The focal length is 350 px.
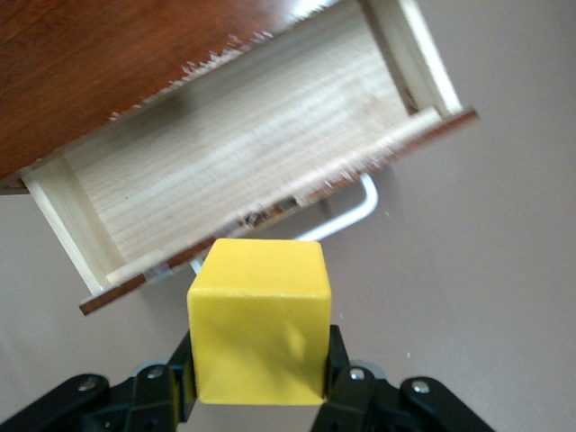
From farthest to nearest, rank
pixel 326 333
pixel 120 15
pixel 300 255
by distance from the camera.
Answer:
pixel 120 15 > pixel 300 255 > pixel 326 333

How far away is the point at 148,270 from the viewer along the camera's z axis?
0.266 metres

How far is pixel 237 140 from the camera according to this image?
309 mm

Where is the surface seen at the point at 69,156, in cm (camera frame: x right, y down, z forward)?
(-19.9, -5.5, 31.2)

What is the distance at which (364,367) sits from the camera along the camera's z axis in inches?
4.64

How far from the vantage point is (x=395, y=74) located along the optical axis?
0.299 metres

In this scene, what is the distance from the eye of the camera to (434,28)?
1.352 feet

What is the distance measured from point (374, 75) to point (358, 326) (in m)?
0.305

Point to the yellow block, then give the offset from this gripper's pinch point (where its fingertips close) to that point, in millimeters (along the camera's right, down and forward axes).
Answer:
(258,319), offset (0, -23, -40)

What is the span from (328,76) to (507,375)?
44.3 cm

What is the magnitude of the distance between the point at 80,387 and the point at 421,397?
10.2cm

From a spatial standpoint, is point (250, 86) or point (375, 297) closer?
point (250, 86)

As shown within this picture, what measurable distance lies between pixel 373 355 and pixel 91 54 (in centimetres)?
43.8

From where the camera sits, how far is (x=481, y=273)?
0.441 meters

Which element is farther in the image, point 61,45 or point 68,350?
point 68,350

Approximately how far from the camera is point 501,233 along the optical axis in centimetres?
43.5

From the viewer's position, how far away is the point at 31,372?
18.51 inches

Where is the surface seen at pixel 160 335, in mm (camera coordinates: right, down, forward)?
(-172, 156, 460)
